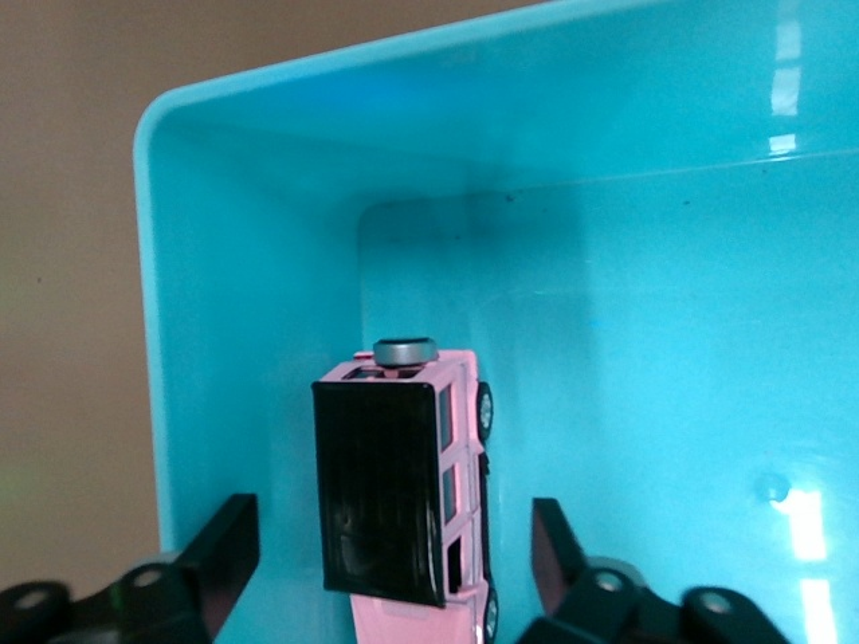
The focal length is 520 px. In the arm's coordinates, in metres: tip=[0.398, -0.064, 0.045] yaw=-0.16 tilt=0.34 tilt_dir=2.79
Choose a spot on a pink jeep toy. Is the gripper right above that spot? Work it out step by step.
Pink jeep toy: at (403, 495)
Going straight down, the gripper lands at: (398, 513)
Offset right in the image ≈ 0.005 m
Offset up in the image ≈ 0.009 m
Image right, in the arm's axes = (cos(yaw), sin(yaw)) = (cos(-0.16), sin(-0.16)) = (0.987, -0.159)
Image up, in the arm's axes = (-sin(yaw), cos(yaw)) = (0.159, 0.987)
Move = offset right · image right + offset up · image up = 0.005 · (0.987, -0.159) + 0.009 · (0.159, 0.987) = (0.006, 0.008) m
Goal = tip + move = (0.398, -0.064) + (0.006, 0.008) = (0.404, -0.056) m
Length of the move = √(0.006² + 0.008²) = 0.010 m
Lined up (within 0.02 m)? 0.010 < 0.02, so yes
